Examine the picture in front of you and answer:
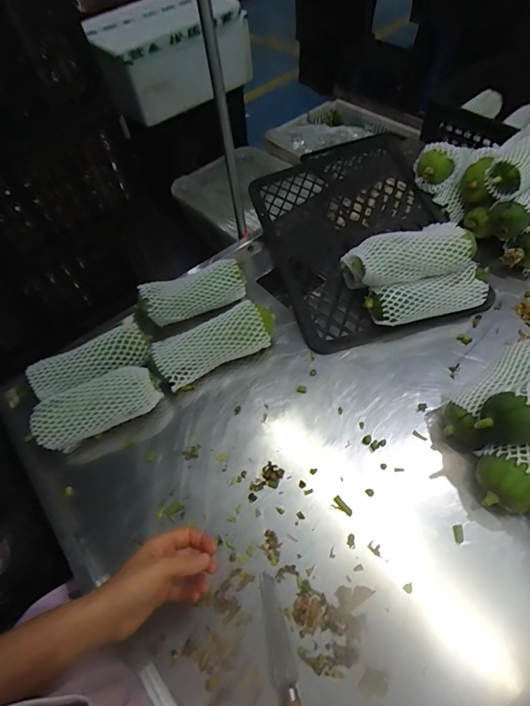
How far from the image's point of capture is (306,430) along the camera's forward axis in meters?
0.584

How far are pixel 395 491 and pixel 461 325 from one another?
1.040 feet

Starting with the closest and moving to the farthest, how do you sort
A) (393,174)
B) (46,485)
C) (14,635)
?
(14,635) < (46,485) < (393,174)

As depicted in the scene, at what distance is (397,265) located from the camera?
592 millimetres

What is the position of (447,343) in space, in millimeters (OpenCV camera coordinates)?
(308, -16, 647)

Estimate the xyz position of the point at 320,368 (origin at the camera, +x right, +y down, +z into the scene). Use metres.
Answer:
(0.092, 0.026, 0.643)

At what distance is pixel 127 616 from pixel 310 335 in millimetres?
473

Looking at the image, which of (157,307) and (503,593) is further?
(157,307)

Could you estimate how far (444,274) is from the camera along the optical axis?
634 millimetres

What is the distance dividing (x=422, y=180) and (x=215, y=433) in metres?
0.645

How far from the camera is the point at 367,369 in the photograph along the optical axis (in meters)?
0.633

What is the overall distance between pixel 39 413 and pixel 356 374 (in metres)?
0.479

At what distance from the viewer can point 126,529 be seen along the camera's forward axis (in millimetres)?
511

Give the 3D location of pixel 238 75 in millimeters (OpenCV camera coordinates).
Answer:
(-104, -1110, 1528)

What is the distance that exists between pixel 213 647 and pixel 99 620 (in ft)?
0.550

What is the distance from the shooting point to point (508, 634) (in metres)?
0.434

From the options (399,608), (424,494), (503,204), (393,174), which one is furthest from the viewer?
(393,174)

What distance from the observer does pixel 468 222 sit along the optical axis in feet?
2.457

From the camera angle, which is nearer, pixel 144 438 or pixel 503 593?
pixel 503 593

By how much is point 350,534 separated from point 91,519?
350 millimetres

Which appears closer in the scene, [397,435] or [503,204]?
[397,435]

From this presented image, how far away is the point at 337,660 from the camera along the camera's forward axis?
429 millimetres

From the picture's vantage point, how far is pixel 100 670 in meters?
0.376
